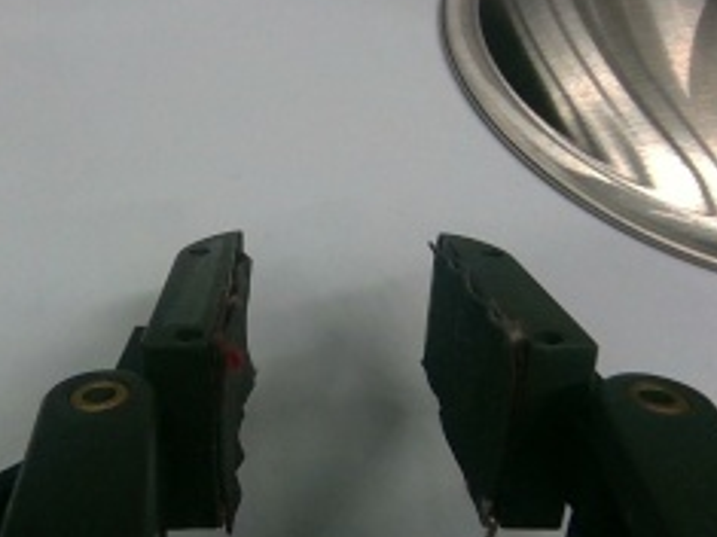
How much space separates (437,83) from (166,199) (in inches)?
2.90

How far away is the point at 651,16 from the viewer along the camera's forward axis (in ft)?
0.596

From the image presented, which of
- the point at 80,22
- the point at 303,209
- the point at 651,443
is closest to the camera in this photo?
the point at 651,443

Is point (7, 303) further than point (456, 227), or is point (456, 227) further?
point (456, 227)

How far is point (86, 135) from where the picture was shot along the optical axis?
14.2 centimetres

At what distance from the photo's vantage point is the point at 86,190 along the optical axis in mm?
134

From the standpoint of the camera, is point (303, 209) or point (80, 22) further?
point (80, 22)

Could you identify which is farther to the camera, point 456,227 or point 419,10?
point 419,10

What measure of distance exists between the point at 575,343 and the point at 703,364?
0.075m

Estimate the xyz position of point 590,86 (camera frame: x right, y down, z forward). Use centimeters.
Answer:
(5.5, -4.4, 16.6)

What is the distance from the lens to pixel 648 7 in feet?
0.603

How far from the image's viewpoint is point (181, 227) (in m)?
0.132

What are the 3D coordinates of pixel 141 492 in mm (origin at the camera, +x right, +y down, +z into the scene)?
(-17, 18, 51)

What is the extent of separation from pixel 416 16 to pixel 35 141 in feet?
0.340

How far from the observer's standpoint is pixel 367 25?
0.577 ft

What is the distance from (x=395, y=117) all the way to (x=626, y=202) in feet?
0.176

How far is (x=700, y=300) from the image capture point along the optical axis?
0.139 meters

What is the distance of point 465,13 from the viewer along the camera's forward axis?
0.582 ft

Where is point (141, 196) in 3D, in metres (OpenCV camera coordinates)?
(-0.046, -0.015, 0.135)

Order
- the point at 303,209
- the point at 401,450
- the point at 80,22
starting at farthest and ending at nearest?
1. the point at 80,22
2. the point at 303,209
3. the point at 401,450

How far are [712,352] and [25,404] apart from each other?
125 mm

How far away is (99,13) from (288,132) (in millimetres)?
65

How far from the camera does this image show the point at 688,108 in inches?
6.50
